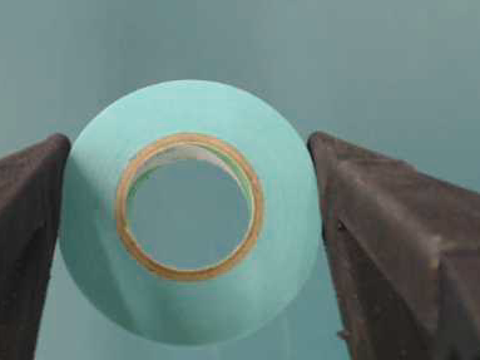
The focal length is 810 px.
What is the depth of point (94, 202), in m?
0.159
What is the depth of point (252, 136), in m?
0.164
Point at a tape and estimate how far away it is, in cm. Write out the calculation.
Pixel: (169, 122)
Opposite edges: (181, 342), (202, 82)
Apparent size = sqrt((202 - 181)^2 + (342 - 82)^2) = 261 px
Real size ≈ 5.2 cm
Depth = focal length * real size / apparent size = 810 * 5.2 / 261 = 16.1 cm
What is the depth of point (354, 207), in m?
0.124
